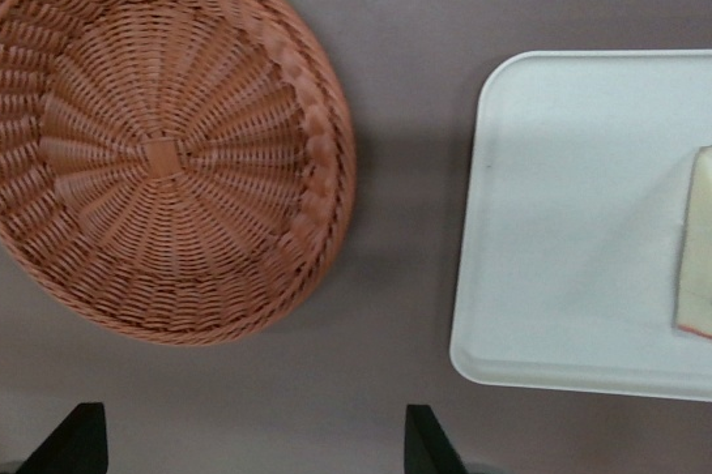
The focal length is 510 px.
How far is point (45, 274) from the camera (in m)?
0.408
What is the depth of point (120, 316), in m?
0.419
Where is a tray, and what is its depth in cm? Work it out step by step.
Location: (568, 213)
Endpoints: (464, 225), (682, 225)
Size in the image = 682 - 464 = 218 px
Physical size ≈ 15.4 cm
Distance from the camera = focal length * physical size / size in the image = 510 * 15.4 / 218 = 36.0 cm
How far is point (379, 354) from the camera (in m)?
0.449
